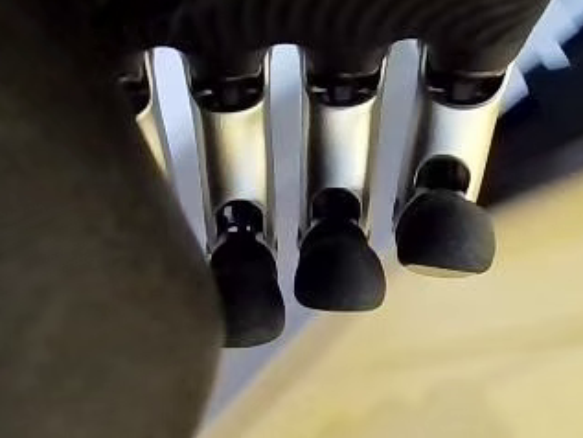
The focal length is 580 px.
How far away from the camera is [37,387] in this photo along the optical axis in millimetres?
52

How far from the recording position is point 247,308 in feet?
0.38

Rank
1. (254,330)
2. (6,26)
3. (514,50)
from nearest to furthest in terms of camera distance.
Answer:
(6,26)
(514,50)
(254,330)

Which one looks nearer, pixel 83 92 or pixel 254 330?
pixel 83 92

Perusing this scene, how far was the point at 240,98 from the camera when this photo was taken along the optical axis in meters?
0.12

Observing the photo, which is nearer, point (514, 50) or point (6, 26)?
point (6, 26)

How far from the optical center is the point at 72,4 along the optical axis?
0.190 feet

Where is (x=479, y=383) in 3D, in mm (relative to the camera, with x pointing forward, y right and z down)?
(177, 60, 52)

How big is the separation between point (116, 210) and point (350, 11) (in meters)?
0.04

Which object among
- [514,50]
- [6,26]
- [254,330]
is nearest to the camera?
[6,26]

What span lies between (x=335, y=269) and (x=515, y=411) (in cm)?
7.5

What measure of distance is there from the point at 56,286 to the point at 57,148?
0.01 metres

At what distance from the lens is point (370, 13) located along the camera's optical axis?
0.08m

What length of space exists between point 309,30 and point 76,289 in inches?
1.95

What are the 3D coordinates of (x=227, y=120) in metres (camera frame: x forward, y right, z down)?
(0.121, -0.013, -0.019)

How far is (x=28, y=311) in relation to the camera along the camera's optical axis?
51 millimetres

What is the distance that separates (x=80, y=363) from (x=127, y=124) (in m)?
0.02

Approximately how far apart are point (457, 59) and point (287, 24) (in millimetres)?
28

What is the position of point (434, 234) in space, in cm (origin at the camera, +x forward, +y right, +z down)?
(11.4, 2.8, 0.3)

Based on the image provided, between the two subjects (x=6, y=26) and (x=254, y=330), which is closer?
(x=6, y=26)

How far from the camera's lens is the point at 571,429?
13.6cm

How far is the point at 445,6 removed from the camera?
82mm

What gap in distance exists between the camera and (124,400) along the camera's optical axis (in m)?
0.06
